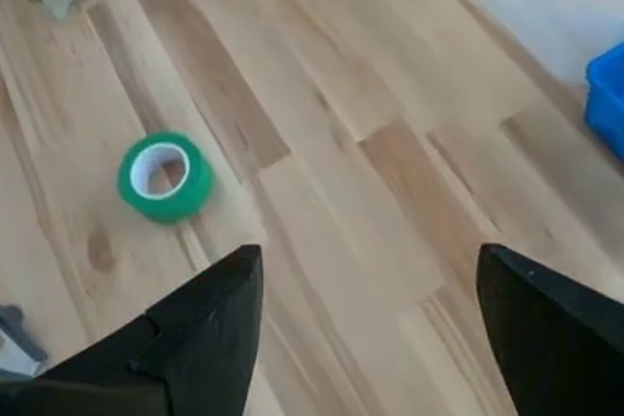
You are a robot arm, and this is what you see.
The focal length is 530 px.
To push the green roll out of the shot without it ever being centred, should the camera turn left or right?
Right.
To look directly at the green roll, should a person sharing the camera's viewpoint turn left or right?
Left.
